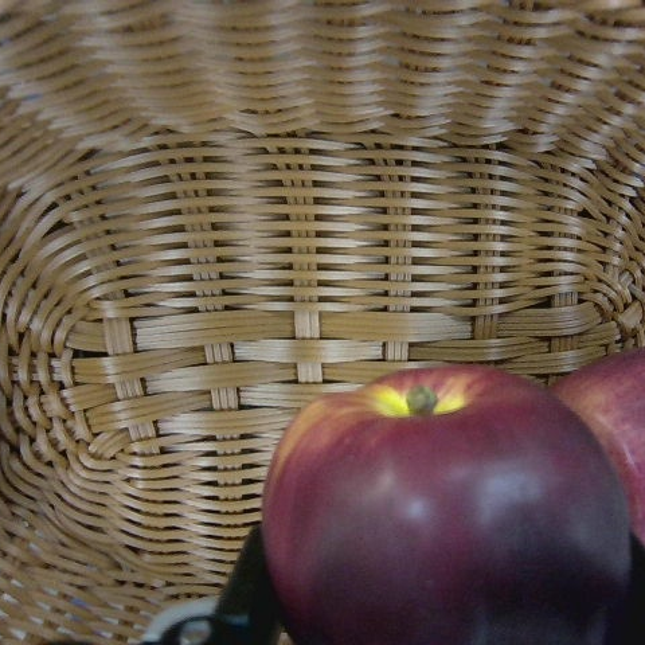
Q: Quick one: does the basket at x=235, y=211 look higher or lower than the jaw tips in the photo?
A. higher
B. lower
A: A.
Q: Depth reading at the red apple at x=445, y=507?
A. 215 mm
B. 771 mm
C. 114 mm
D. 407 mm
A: C.
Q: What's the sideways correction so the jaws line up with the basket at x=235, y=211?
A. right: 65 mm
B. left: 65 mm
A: B.
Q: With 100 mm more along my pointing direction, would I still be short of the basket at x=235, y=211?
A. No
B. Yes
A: A.
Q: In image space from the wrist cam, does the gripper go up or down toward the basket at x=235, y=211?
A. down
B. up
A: B.
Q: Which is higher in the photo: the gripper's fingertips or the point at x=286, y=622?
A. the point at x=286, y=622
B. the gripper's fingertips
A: B.
